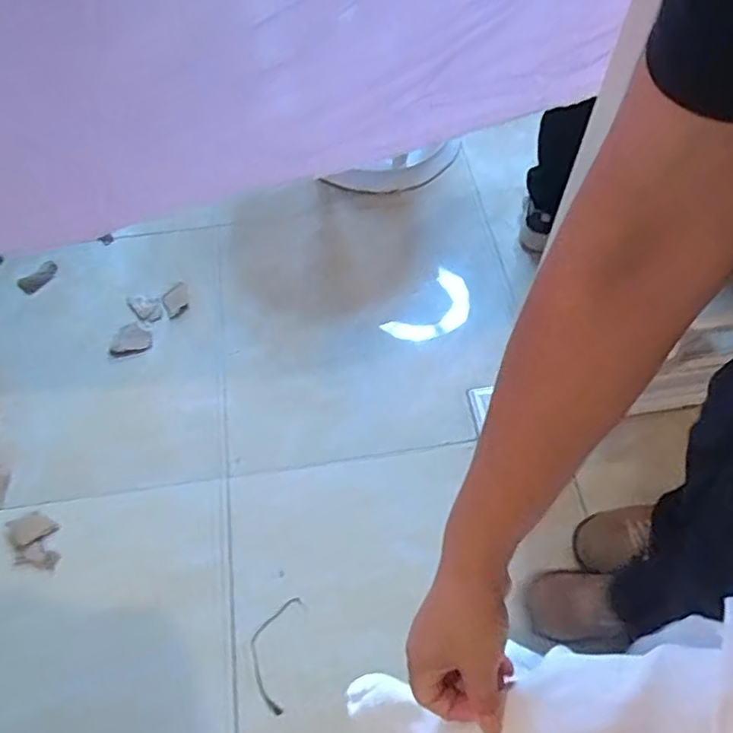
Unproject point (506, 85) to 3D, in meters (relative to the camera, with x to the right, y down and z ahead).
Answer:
(0.124, -0.248, 0.530)

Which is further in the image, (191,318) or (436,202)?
(436,202)

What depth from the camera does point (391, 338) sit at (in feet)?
3.86

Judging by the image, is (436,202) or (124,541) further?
(436,202)

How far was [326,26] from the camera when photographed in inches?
16.56

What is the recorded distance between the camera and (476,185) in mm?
1292

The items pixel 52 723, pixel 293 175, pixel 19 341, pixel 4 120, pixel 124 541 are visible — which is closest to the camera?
pixel 4 120

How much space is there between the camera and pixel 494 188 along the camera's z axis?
4.229ft

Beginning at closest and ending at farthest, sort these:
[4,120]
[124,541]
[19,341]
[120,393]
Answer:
[4,120] → [124,541] → [120,393] → [19,341]

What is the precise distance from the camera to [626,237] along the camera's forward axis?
30.8 cm

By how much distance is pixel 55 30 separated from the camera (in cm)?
32.3

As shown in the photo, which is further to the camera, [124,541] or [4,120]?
[124,541]

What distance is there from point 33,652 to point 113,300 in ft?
2.12

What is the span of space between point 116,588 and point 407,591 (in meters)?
0.44

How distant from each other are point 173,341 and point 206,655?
0.53 m

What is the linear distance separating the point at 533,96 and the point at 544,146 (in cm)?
52.5

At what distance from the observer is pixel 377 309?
3.942ft

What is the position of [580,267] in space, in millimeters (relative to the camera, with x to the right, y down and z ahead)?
(117, -54, 327)

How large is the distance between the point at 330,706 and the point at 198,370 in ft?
1.94

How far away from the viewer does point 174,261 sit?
120.4 centimetres

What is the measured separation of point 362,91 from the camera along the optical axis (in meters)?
0.49

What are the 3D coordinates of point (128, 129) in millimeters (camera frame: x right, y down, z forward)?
(-177, -176, 446)

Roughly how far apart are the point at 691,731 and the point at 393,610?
552 mm
